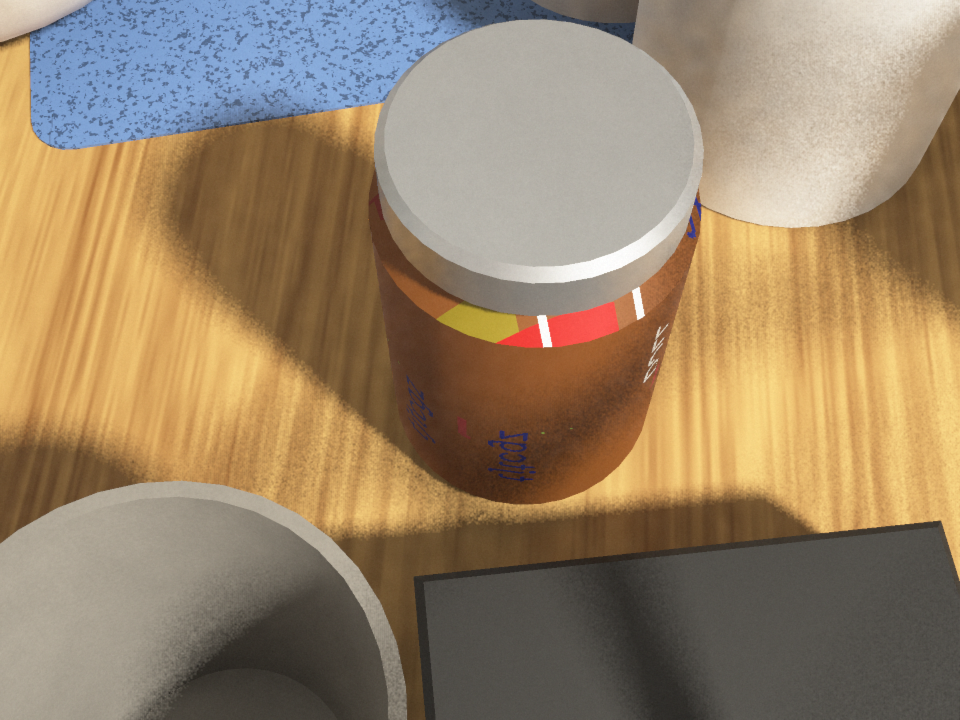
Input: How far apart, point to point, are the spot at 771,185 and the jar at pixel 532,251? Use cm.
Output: 13.5
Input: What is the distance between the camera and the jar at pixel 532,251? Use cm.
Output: 19.6
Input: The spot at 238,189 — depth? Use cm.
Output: 33.2
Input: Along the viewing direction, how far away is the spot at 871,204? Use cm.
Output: 32.3
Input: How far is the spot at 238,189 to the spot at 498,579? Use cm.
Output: 15.3
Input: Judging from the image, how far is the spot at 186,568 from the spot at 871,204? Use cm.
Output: 21.0
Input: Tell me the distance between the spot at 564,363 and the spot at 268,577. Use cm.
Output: 7.0
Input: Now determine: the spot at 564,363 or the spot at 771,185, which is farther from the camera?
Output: spot at 771,185
